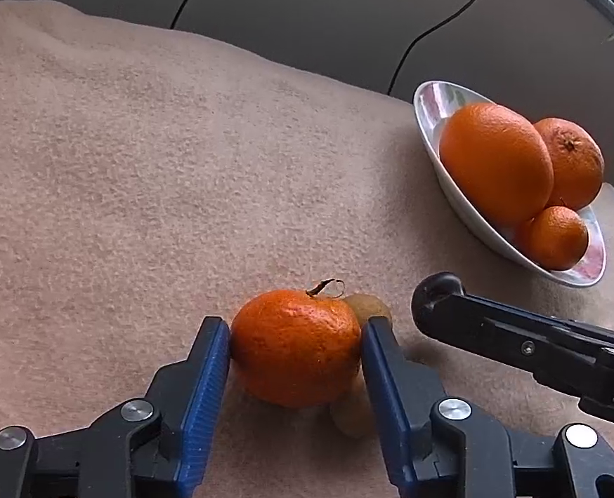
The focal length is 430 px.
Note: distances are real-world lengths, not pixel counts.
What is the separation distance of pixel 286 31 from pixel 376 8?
9.4 cm

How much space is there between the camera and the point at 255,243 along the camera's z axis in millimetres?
174

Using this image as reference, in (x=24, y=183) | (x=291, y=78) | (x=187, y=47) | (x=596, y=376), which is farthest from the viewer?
(x=291, y=78)

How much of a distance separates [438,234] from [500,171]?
0.050 metres

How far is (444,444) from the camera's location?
76mm

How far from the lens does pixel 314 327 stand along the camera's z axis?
12.2 cm

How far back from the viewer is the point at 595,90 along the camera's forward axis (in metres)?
0.510

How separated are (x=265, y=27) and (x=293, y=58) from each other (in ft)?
0.153

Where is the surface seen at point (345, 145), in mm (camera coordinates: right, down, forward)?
(22, -59, 242)

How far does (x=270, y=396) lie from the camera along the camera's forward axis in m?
0.125

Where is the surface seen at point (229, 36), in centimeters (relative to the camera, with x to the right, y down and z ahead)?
(-7.5, -20.6, 37.8)

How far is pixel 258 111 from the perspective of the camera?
0.226m

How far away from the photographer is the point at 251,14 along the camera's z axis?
0.364 metres

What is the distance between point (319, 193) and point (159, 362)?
0.116 metres

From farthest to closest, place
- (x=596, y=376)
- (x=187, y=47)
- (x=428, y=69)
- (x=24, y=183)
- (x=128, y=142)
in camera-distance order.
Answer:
(x=428, y=69) → (x=187, y=47) → (x=128, y=142) → (x=24, y=183) → (x=596, y=376)

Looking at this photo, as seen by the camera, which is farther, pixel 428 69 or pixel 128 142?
pixel 428 69

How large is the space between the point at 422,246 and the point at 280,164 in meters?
0.085

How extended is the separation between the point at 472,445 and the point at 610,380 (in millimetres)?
60

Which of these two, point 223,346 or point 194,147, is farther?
point 194,147

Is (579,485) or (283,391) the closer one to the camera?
(579,485)

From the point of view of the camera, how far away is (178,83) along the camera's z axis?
20.9 centimetres

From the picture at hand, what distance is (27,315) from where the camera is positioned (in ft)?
0.385

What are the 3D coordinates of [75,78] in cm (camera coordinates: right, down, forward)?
(-11.5, -8.3, 18.0)
